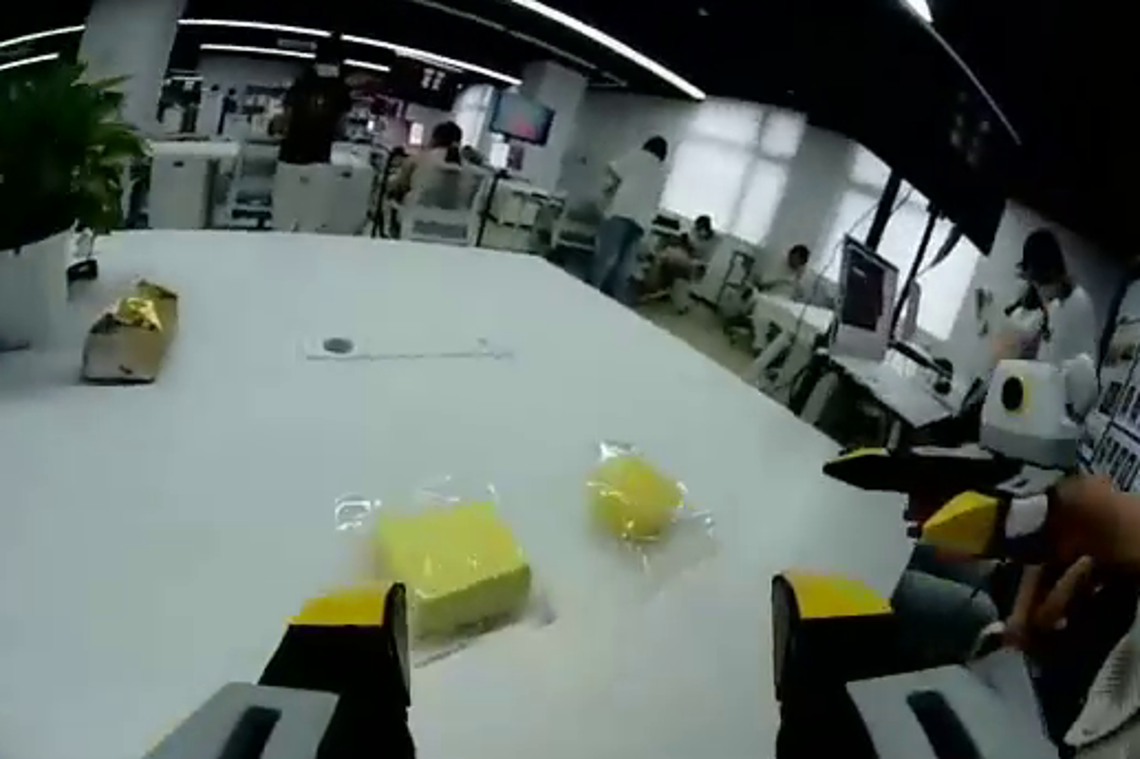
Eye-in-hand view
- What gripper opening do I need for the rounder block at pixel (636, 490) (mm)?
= 83
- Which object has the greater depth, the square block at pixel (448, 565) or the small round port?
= small round port
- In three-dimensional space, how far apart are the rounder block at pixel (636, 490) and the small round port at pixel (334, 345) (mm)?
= 401
